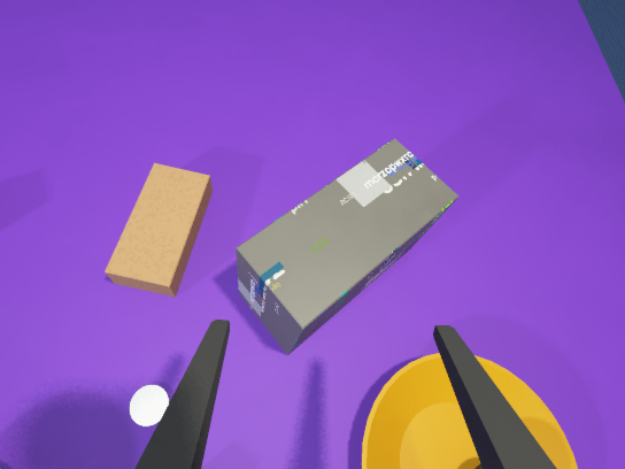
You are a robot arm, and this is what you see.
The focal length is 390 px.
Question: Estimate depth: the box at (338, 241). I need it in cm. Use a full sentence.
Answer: The distance between the lens and the box at (338, 241) is 23.3 cm.

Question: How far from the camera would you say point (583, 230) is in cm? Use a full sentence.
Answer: The camera sees point (583, 230) at a depth of 37.7 cm.

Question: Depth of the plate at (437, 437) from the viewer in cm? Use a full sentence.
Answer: In this image, the depth of the plate at (437, 437) is roughly 27.6 cm.

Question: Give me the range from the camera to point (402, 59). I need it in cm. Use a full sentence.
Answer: From the lens, point (402, 59) is about 44.6 cm away.

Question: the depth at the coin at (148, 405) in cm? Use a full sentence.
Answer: Measured from the camera, the coin at (148, 405) is 25.9 cm away.

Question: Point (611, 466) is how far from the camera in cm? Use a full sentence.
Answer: The estimated depth of point (611, 466) from the camera is 29.0 cm.

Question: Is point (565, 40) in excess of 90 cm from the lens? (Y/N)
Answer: N

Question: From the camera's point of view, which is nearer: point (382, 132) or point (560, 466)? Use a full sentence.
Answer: Of point (382, 132) and point (560, 466), nearest the camera position is point (560, 466).

